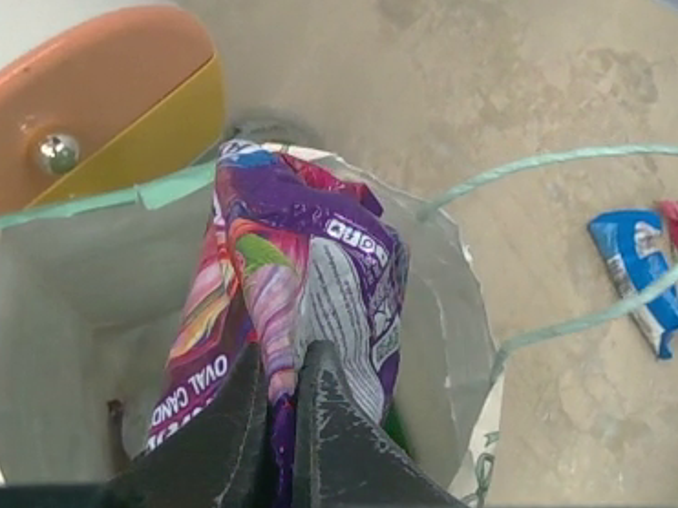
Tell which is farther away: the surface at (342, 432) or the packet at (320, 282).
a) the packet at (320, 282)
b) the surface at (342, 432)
a

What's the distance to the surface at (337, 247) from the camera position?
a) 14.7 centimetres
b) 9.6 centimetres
a

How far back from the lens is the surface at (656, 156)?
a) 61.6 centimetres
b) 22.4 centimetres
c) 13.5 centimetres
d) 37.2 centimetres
a

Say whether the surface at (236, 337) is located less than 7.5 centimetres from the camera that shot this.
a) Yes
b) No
b

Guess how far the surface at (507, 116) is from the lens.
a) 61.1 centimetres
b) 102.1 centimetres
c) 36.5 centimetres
a

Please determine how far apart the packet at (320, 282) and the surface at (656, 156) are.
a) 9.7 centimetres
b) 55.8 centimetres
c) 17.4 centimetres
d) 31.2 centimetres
b

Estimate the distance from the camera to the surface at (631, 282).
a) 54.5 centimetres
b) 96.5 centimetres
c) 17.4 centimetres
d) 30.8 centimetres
a

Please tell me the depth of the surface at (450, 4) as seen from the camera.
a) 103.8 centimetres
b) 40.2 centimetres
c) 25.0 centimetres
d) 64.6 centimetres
d

